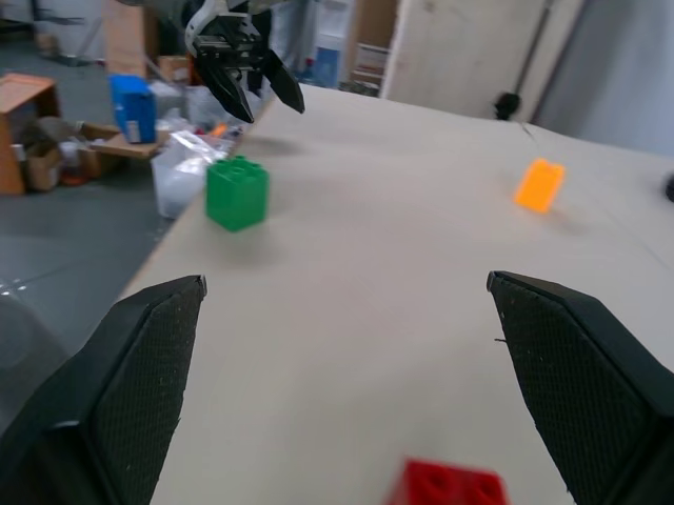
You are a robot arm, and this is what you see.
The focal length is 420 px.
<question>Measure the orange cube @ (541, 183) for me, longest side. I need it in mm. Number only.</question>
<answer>46</answer>
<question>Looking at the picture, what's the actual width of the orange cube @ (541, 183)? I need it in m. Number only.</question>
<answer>0.03</answer>
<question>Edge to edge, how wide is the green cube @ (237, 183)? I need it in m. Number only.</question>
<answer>0.04</answer>
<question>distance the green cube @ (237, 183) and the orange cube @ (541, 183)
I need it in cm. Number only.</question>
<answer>30</answer>
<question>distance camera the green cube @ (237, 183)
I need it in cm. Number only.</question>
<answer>27</answer>
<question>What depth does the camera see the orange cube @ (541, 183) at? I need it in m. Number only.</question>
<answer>0.40</answer>
